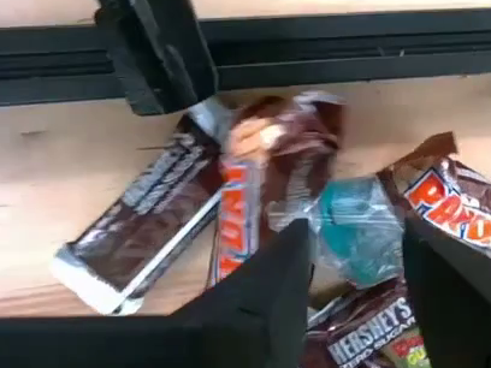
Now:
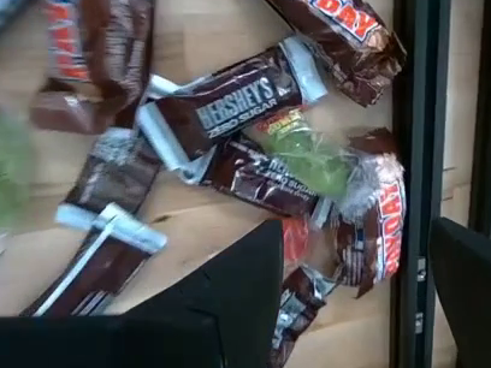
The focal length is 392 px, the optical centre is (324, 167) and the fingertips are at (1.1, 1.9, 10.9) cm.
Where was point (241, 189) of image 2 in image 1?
out of view
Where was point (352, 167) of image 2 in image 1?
out of view
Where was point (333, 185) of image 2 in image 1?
out of view
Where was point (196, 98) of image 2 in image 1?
[328, 333]
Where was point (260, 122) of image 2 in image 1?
[397, 344]
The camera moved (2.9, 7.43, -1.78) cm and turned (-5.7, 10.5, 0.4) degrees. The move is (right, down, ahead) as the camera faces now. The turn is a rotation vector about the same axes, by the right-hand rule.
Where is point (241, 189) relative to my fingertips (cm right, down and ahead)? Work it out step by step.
In image 1: out of view, so can't triangulate
Depth by eye ≈ 18.6 cm
Right of the camera = (x − centre x) × depth ÷ focal length = (241 − 324) × 18.6 ÷ 392 = -3.9 cm
Down from the camera = (y − centre y) × depth ÷ focal length = (189 − 167) × 18.6 ÷ 392 = 1.0 cm
From the fingertips = (right, down, depth) − fingertips = (-3.9, 1.0, 18.6) − (1.1, 1.9, 10.9) = (-5.0, -0.9, 7.7) cm
Would closing now pinch that exact spot? no
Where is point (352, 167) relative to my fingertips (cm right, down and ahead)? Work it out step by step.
In image 1: out of view, so can't triangulate
Depth by eye ≈ 18.3 cm
Right of the camera = (x − centre x) × depth ÷ focal length = (352 − 324) × 18.3 ÷ 392 = 1.3 cm
Down from the camera = (y − centre y) × depth ÷ focal length = (167 − 167) × 18.3 ÷ 392 = 0.0 cm
From the fingertips = (right, down, depth) − fingertips = (1.3, 0.0, 18.3) − (1.1, 1.9, 10.9) = (0.2, -1.9, 7.4) cm
Would closing now pinch that exact spot? no
